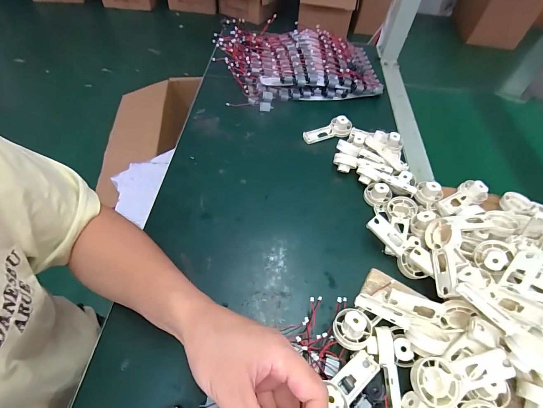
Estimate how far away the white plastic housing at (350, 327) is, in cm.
31.1
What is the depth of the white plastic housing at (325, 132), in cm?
53.6
